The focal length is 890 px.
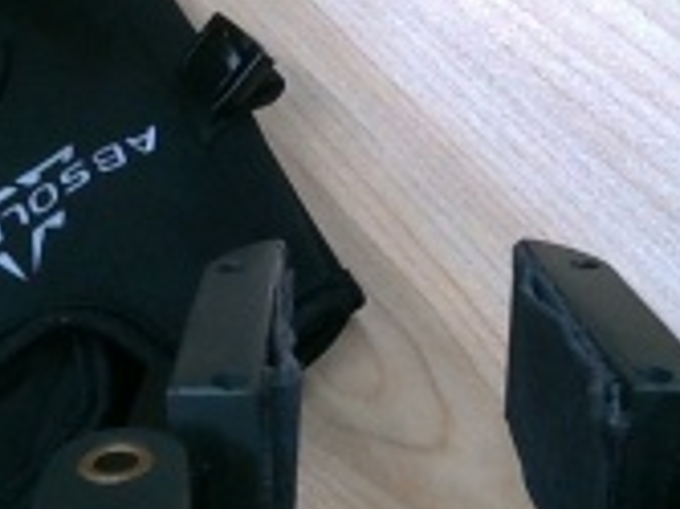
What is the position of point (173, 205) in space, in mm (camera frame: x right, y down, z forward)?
(-28, -8, 148)

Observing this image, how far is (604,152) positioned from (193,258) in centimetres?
7.4

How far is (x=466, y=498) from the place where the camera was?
142 millimetres

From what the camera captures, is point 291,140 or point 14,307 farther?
point 291,140

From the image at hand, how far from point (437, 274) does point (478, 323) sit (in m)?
0.011

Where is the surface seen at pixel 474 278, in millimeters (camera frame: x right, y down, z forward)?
(23, 4, 152)

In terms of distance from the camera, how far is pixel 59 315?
137 mm

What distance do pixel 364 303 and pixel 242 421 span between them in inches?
3.20

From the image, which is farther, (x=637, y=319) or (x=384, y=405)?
(x=384, y=405)

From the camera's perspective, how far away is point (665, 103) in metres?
0.158

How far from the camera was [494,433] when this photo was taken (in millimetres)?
145

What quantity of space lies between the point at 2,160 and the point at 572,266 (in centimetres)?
10.5

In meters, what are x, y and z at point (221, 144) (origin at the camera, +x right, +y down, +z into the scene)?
(-0.021, -0.019, 0.155)

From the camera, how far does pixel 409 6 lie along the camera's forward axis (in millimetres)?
168

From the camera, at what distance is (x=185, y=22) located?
167 millimetres

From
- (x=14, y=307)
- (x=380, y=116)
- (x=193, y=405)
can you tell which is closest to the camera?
(x=193, y=405)

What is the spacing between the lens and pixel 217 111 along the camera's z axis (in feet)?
0.510

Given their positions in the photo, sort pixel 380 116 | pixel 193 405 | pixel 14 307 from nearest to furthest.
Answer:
pixel 193 405
pixel 14 307
pixel 380 116

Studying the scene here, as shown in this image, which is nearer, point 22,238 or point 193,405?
point 193,405

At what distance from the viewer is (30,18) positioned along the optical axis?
166mm

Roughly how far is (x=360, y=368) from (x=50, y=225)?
0.188 feet

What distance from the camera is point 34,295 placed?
14.0 centimetres

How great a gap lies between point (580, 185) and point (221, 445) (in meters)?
0.102
